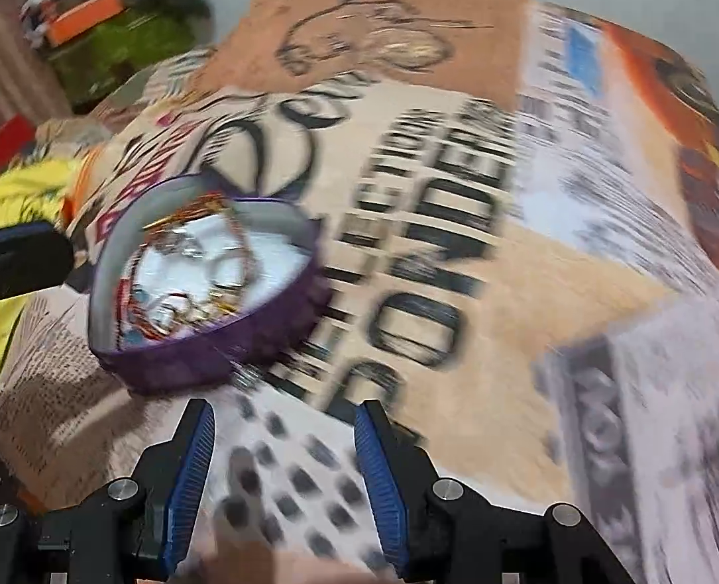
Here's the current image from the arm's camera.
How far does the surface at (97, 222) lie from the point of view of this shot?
21.7 cm
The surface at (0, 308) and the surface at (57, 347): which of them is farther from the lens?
The surface at (0, 308)
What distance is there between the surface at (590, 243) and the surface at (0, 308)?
51.6 cm
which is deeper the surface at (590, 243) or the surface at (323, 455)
The surface at (590, 243)
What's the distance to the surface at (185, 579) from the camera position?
10.5 cm
